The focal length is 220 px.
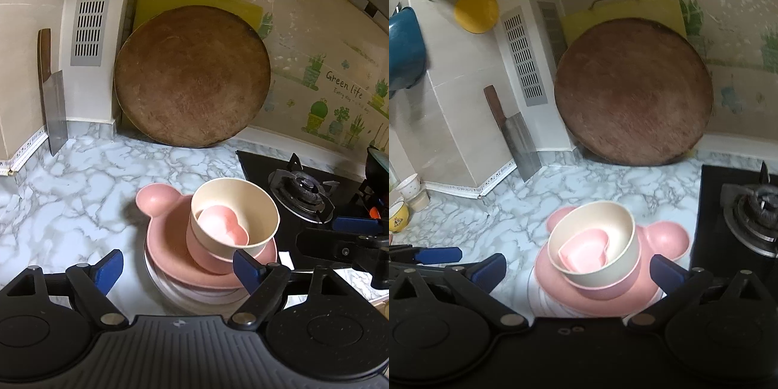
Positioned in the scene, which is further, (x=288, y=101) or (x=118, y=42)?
(x=288, y=101)

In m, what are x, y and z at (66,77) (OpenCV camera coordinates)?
(-0.310, -0.293, 0.431)

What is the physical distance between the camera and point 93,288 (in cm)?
7.4

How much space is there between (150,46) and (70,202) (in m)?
0.366

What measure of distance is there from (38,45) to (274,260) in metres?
0.579

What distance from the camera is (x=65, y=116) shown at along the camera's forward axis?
0.483m

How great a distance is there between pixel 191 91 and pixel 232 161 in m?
0.225

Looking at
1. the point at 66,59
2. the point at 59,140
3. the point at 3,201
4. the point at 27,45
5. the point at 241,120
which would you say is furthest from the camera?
the point at 241,120

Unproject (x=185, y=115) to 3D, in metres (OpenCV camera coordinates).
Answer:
(-0.022, -0.199, 0.542)

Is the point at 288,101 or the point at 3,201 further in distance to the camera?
the point at 288,101

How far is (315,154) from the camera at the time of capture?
787mm

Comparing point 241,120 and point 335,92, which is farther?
point 335,92

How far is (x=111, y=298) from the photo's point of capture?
0.849 feet

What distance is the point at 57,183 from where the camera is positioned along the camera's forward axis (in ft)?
1.296

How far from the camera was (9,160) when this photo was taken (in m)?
0.304

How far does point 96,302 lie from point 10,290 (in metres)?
0.040

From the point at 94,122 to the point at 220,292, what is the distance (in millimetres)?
490

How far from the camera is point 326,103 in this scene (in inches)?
25.94

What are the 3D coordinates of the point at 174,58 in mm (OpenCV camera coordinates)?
(-40, -304, 433)

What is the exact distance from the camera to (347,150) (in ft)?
2.584

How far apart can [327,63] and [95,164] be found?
2.558 ft

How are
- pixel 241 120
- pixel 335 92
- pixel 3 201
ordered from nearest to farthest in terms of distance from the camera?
pixel 3 201, pixel 241 120, pixel 335 92

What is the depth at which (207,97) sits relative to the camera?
1.692 feet
